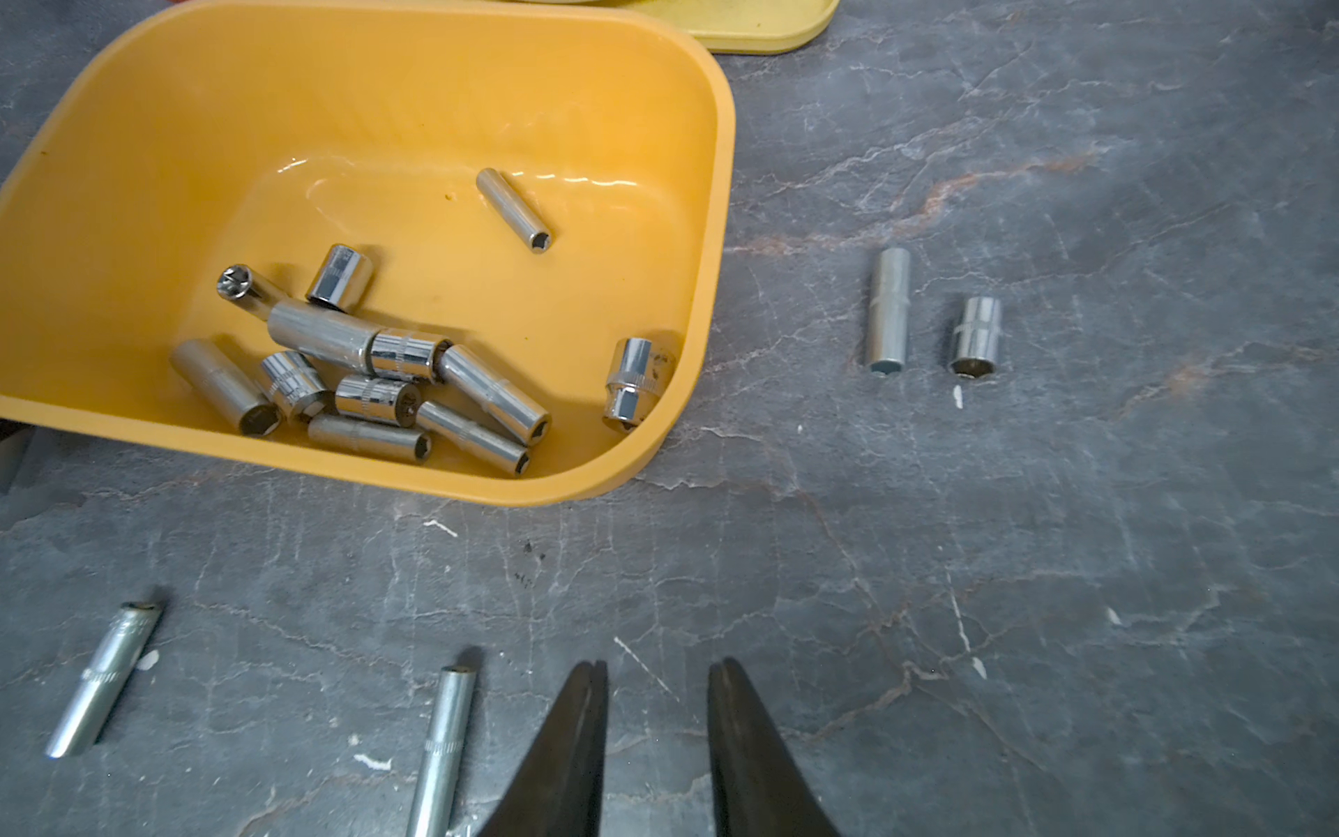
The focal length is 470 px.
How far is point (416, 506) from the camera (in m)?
0.185
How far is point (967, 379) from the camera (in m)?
0.185
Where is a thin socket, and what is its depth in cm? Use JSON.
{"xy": [509, 204], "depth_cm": 20.9}
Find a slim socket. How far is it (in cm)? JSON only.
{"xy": [202, 364], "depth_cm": 19.0}
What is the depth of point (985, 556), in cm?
16.6
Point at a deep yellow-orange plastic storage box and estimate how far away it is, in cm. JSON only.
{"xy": [262, 132], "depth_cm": 21.8}
